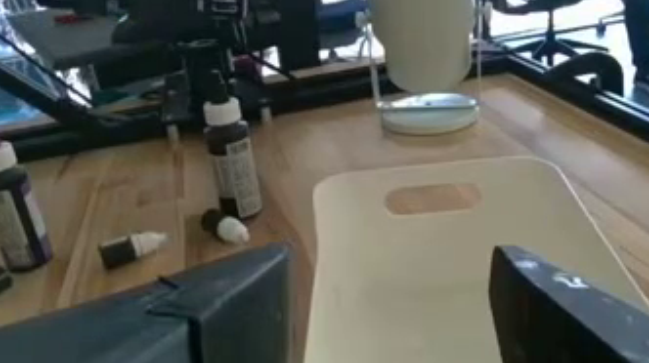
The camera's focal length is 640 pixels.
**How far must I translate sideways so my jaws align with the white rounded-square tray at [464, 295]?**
Something like 6.4 cm to the right.

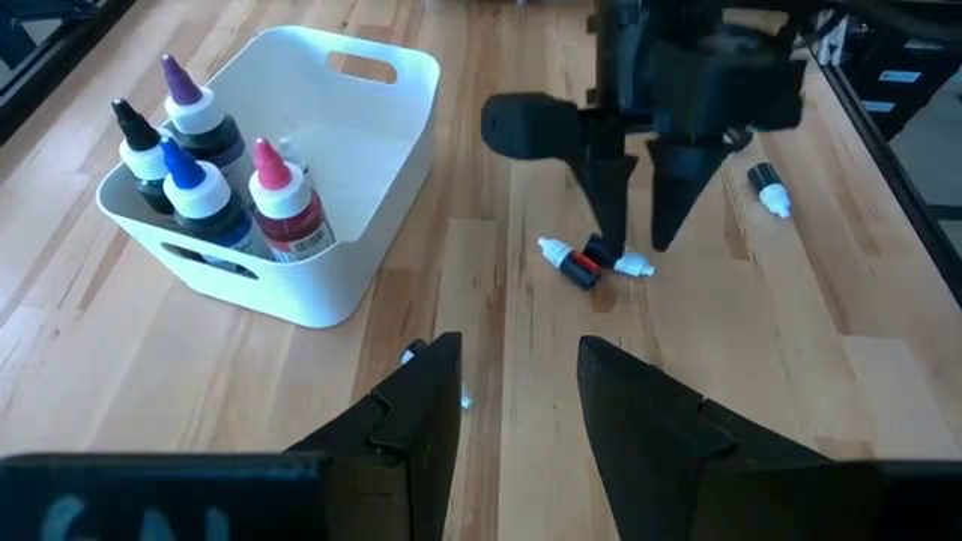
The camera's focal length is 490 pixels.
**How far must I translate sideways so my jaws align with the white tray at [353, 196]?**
Something like 11.2 cm to the left.

